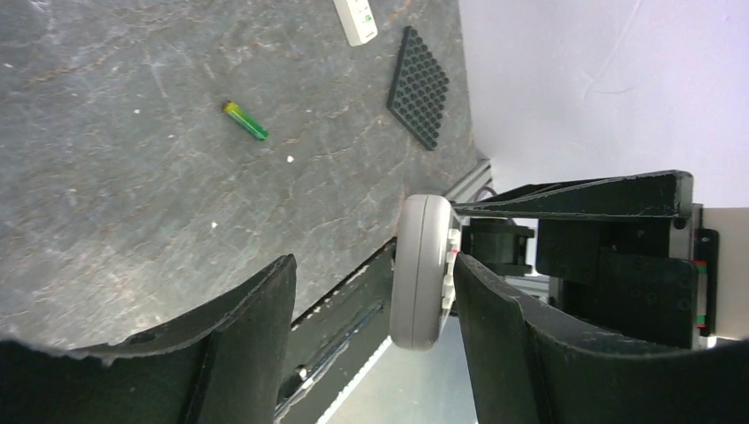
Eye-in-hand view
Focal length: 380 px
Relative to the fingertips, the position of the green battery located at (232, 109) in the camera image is higher.
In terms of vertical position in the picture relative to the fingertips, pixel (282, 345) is further down.
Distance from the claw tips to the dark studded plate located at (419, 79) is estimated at 0.446 m.
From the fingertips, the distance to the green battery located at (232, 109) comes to 0.215 m.
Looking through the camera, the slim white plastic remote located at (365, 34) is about 0.422 m away.
